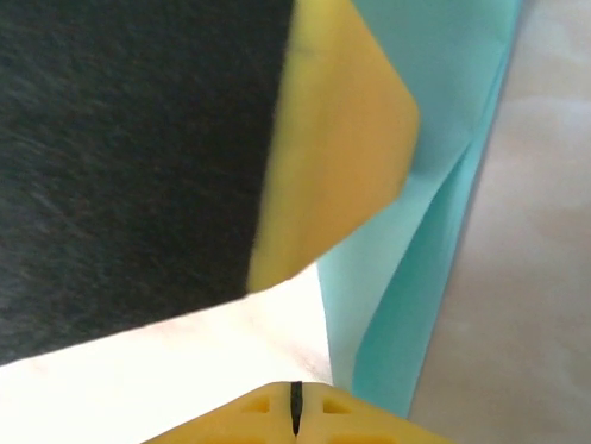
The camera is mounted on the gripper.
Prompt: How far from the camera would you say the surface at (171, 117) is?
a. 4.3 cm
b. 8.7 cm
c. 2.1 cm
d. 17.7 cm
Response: a

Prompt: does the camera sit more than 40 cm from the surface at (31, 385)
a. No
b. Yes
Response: a

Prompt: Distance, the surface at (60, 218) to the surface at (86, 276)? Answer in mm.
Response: 6 mm

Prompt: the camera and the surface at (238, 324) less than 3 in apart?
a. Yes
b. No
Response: b

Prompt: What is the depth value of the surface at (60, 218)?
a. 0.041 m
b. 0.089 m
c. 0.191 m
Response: a

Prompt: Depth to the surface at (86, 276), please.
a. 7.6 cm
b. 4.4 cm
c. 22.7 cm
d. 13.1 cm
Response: b

